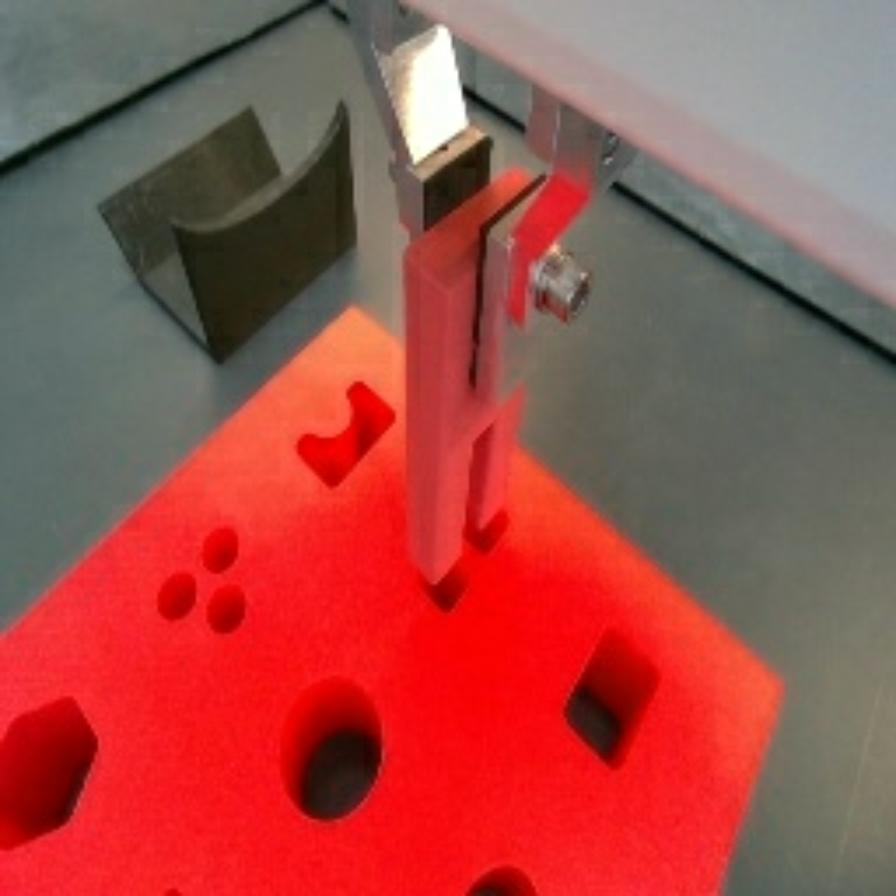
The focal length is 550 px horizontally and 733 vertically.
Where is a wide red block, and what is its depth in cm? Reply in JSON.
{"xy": [635, 740], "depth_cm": 19.2}
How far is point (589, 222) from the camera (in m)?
0.40
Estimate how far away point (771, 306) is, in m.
0.37
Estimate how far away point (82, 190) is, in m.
0.40
